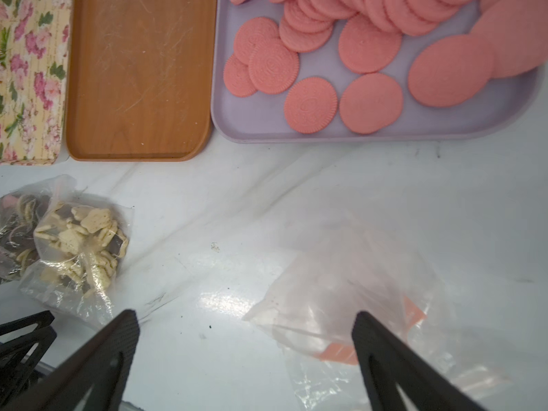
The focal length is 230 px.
[request] distance from camera to the point at [289, 141] (cm)? Use a full sentence.
[reply] The distance from the camera to the point at [289, 141] is 19.3 cm.
[request] Tell me the distance between the point at [289, 141] and the point at [325, 141]. Use cm. Use a full sentence.
[reply] A straight line from the point at [289, 141] to the point at [325, 141] would be 2.9 cm long.
[request] Would you say the point at [86, 355] or the point at [213, 14] is farther from the camera? Use a full sentence.
[reply] Of the point at [86, 355] and the point at [213, 14], the one farther from the camera is the point at [213, 14].
[request] How much farther from the camera is the point at [241, 368] than the point at [325, 141] (cm)? Use a full sentence.
[reply] With the point at [325, 141] set to zero depth, the point at [241, 368] sits at 3.1 cm.
[request] What depth does the camera see the point at [114, 235] at (cm)? Use a full sentence.
[reply] From where the picture was taken, the point at [114, 235] is about 24.2 cm away.
[request] Depth reading at the point at [142, 134] (cm)? Use a full sentence.
[reply] The camera is separated from the point at [142, 134] by 24.3 cm.
